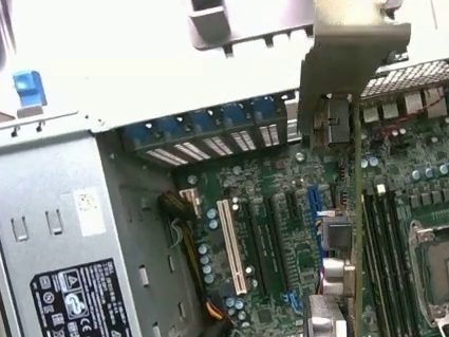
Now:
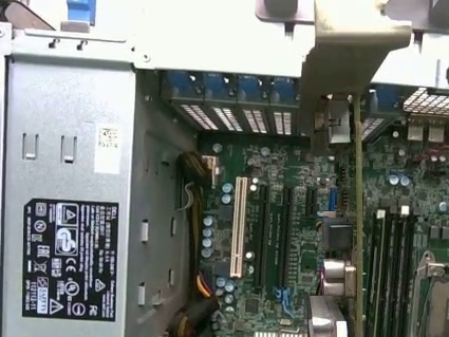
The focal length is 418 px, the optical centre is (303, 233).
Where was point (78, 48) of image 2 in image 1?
[38, 129]
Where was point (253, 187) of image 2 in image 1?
[234, 206]
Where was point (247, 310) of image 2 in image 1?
[262, 321]
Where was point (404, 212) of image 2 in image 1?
[381, 191]
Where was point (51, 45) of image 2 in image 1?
[13, 134]
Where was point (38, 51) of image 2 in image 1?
[3, 142]
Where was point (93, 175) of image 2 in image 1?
[83, 239]
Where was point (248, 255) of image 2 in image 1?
[248, 270]
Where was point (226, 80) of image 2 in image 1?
[180, 119]
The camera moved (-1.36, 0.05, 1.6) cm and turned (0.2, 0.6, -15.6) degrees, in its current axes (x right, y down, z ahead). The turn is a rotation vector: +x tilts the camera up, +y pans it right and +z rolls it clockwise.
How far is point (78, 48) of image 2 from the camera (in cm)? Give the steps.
Same point in image 1: (38, 129)
Lens distortion: small
Corrected for the turn = (38, 129) rotated by (-0.2, -0.6, 15.6) degrees = (70, 62)
Disparity in y = 62 - 48 = 14 px
Pixels from centre = 62 - 233 = -171 px
Depth = (focal length * move down - pixels from centre * move ahead) / disparity = (418 * 0.05 - (-171) * 1.6) / 14 = (20.9 - (-273.6)) / 14 = 294.5 / 14 = 21.0 cm
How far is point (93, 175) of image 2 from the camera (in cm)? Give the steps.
Same point in image 1: (83, 239)
Lens distortion: small
Corrected for the turn = (83, 239) rotated by (-0.2, -0.6, 15.6) degrees = (84, 180)
Disparity in x = 84 - 93 = -9 px, too small to triangulate
Depth by eye ~ 21.9 cm
